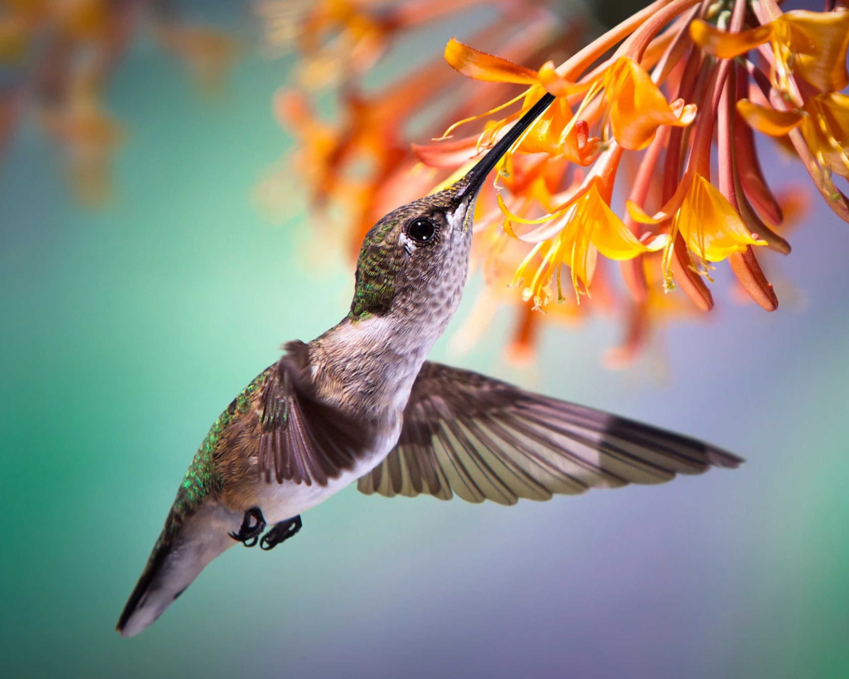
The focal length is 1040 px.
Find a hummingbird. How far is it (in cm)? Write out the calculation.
Position in the image: (392, 412)
Endpoints: (120, 616), (723, 451)
Apparent size = sqrt((723 - 120)**2 + (616 - 451)**2) = 625 px
Real size ~ 8.1 cm
Distance from the camera = focal length * real size / apparent size = 1040 * 8.1 / 625 = 13.5 cm
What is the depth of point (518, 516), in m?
0.19
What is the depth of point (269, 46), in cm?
18.9
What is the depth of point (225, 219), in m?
0.19
